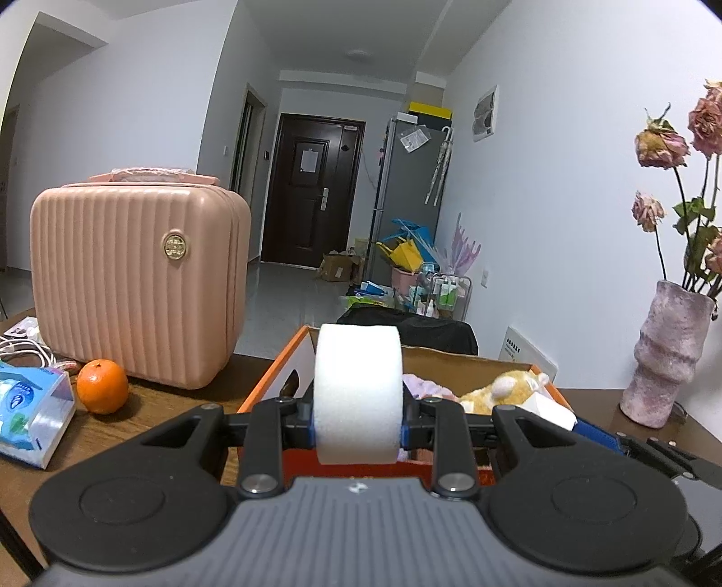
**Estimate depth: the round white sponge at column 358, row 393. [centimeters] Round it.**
11 centimeters

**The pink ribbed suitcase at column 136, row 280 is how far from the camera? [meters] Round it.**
0.30 meters

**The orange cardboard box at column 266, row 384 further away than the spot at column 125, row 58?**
No

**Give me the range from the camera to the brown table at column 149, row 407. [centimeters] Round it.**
31 centimeters

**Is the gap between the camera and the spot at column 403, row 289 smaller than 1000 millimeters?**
No

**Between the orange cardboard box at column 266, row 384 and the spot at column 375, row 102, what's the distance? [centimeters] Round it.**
466 centimeters

